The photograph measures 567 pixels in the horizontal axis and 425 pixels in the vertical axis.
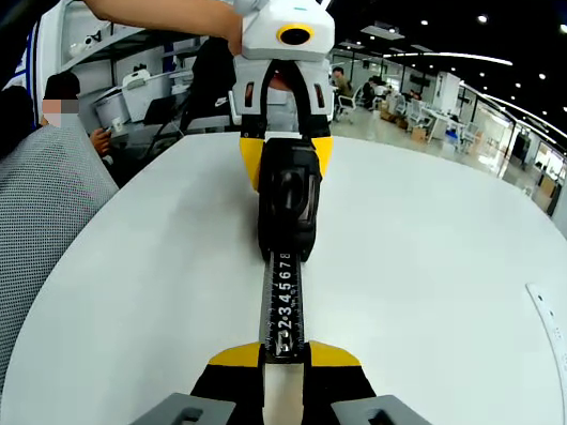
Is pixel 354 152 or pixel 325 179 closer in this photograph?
pixel 325 179

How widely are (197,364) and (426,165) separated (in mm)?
557

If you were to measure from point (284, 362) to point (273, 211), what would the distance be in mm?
103

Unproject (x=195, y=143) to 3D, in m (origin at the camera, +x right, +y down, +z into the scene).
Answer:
(-0.195, -0.155, 0.462)

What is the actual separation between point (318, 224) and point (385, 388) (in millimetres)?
167

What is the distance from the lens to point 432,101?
14.332 ft

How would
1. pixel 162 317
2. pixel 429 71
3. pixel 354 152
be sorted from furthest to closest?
1. pixel 429 71
2. pixel 354 152
3. pixel 162 317

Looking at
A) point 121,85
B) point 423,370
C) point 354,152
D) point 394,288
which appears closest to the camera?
point 423,370

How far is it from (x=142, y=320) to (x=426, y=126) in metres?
5.143

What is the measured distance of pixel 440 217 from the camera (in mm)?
262

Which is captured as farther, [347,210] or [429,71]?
[429,71]

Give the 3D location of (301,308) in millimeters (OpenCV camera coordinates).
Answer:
(11, 61, 134)

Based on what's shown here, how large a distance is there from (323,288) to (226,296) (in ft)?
0.244

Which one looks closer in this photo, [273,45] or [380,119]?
[273,45]

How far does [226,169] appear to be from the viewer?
34.1 centimetres

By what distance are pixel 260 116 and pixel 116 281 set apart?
19.4 cm

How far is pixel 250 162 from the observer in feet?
0.640

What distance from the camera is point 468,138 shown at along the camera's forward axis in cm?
350.8

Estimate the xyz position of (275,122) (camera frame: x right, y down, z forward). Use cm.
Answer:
(-4.2, -47.0, 111.8)

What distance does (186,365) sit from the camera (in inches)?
4.25

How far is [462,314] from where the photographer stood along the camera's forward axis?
13.8cm

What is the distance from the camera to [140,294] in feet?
0.483

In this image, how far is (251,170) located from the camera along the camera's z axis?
0.649 ft
